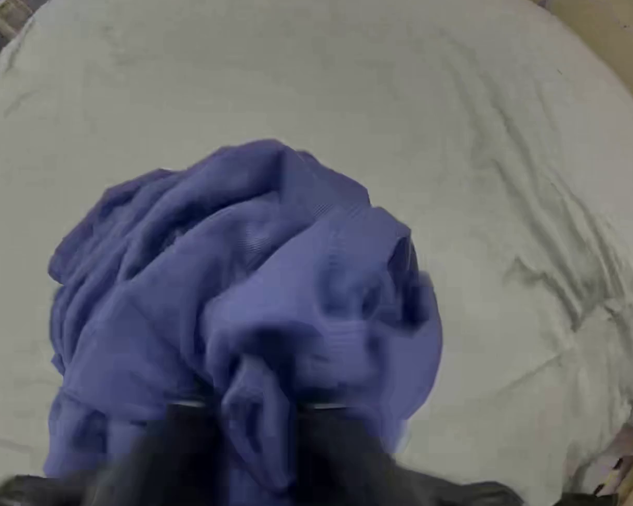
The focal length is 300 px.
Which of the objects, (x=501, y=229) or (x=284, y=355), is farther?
(x=501, y=229)

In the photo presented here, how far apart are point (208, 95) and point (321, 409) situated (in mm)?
239

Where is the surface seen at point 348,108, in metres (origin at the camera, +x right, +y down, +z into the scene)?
(0.030, -0.117, 0.223)

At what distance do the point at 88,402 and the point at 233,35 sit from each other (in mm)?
341

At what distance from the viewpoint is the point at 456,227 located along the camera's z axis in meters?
0.20

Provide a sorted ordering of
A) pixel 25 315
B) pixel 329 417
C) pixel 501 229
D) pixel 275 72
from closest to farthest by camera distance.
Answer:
pixel 329 417
pixel 25 315
pixel 501 229
pixel 275 72

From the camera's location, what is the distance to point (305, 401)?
75mm

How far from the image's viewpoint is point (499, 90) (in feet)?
0.94

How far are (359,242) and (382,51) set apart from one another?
290 mm

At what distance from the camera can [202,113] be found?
0.20m

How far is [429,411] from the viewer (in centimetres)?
14.9

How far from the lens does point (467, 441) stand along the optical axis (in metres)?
0.14

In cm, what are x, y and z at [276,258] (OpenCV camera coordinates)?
(-1.1, 0.1, 7.8)

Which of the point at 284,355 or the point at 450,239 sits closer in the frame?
the point at 284,355

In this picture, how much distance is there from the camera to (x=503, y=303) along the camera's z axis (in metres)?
0.18

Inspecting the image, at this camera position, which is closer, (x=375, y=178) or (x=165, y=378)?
(x=165, y=378)

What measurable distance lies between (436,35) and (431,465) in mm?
464

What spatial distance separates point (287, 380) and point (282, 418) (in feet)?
0.04

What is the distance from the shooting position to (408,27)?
31.2 centimetres

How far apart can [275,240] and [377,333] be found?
1.54 inches

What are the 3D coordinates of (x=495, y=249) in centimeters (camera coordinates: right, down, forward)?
(13.2, -0.3, 19.5)

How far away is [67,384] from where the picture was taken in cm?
6.7

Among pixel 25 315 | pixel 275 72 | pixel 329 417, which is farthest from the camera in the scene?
pixel 275 72
